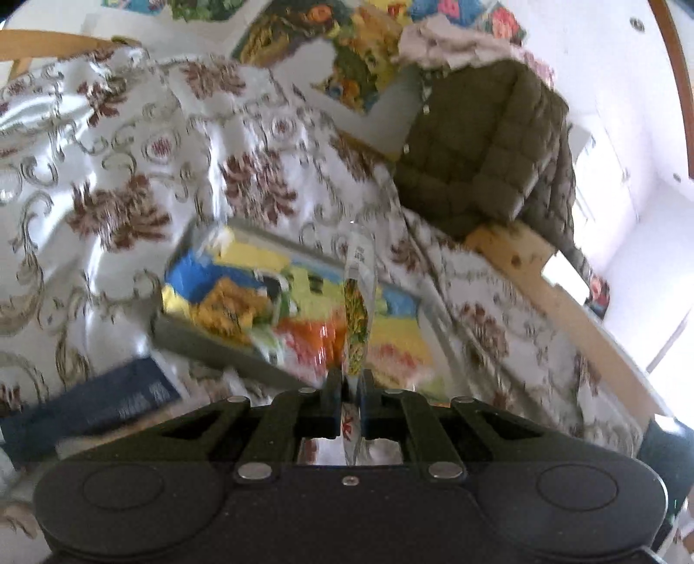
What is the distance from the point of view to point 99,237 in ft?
0.763

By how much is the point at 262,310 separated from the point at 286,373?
0.118 m

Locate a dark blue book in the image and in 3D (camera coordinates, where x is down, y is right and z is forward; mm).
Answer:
[100, 404], at (63, -151, 144)

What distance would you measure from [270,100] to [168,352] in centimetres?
61.1

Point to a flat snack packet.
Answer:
[358, 304]

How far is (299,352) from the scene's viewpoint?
0.871 feet

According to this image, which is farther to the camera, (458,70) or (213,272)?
(458,70)

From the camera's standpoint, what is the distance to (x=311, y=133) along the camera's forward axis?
0.663 metres

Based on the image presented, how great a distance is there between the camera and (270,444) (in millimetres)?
69

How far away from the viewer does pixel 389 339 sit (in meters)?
0.449

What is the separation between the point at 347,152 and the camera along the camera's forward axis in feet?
2.374

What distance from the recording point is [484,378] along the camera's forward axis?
466mm

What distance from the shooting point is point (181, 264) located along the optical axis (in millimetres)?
286

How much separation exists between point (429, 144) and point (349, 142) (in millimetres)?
308

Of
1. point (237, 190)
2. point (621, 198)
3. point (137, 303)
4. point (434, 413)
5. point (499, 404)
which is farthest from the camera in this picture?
point (621, 198)

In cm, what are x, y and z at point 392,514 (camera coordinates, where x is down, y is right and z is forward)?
(3.7, 0.7, 4.7)

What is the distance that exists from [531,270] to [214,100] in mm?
774

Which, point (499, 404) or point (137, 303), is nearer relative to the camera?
point (137, 303)

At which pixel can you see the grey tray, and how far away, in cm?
(204,343), 24.0 cm

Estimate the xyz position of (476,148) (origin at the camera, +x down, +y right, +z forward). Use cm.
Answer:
(-41.0, 33.8, 76.4)
